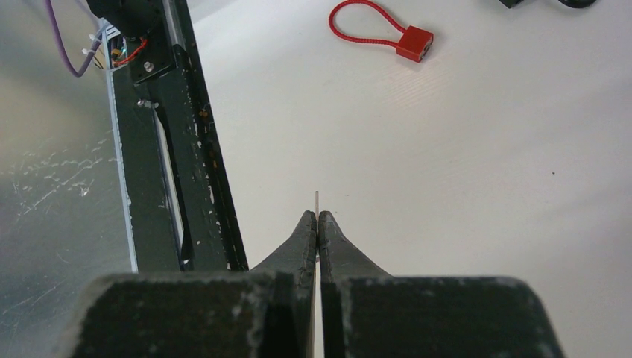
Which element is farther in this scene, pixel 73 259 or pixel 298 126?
pixel 73 259

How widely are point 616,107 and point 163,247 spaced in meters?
0.519

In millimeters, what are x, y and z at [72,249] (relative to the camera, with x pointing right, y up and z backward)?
(-334, -95, -430)

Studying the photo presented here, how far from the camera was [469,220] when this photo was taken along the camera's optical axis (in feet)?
1.059

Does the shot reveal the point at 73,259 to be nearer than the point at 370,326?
No

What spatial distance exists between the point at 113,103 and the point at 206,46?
164 millimetres

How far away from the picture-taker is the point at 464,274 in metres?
0.312

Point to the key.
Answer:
[317,198]

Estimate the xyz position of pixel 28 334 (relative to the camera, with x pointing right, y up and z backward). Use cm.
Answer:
(-37.7, -20.1, -41.3)

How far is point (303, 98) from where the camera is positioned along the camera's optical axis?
40.5 centimetres

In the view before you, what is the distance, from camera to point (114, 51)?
0.503 meters

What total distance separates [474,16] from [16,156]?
0.693 meters

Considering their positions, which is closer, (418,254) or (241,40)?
(418,254)

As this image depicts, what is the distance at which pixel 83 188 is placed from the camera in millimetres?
451

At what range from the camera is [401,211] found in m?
0.341

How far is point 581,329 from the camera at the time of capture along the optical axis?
0.915 feet

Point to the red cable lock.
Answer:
(414,42)

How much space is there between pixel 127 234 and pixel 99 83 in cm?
25.6

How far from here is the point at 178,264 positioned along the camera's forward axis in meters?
0.382
